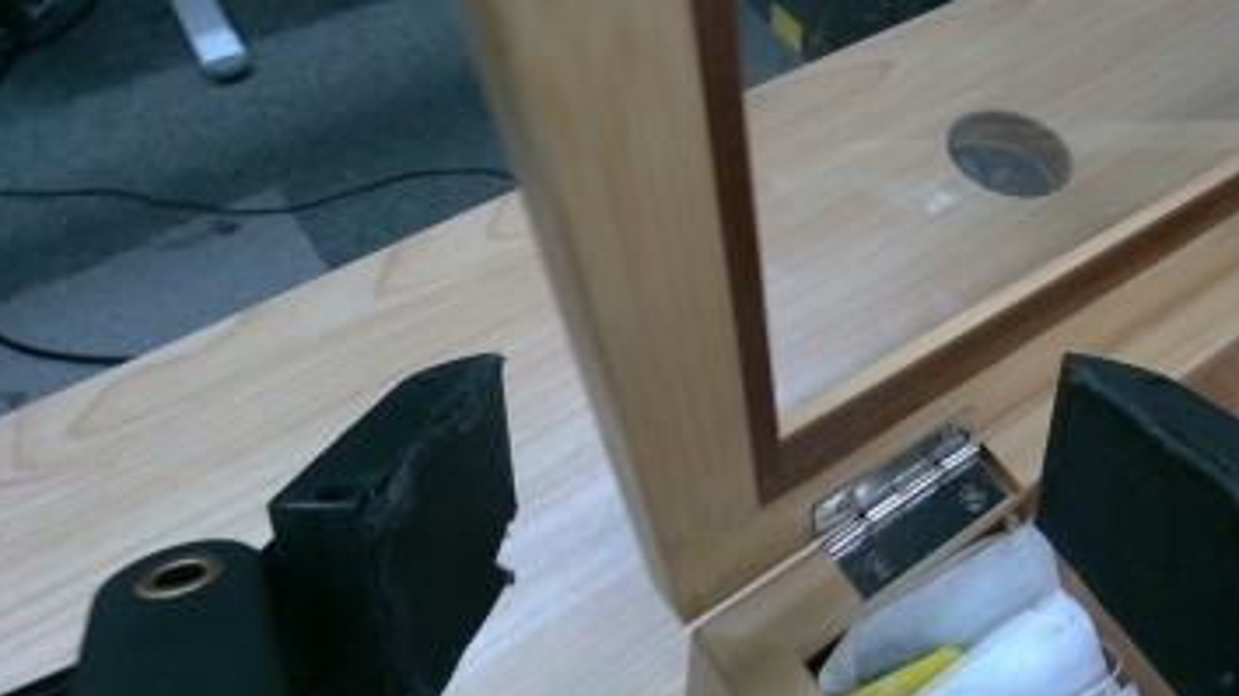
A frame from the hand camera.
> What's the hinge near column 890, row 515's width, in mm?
18mm.
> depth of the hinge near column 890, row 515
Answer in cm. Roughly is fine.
14cm.
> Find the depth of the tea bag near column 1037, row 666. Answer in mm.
150mm.
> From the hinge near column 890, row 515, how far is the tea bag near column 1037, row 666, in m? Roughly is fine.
0.05m.
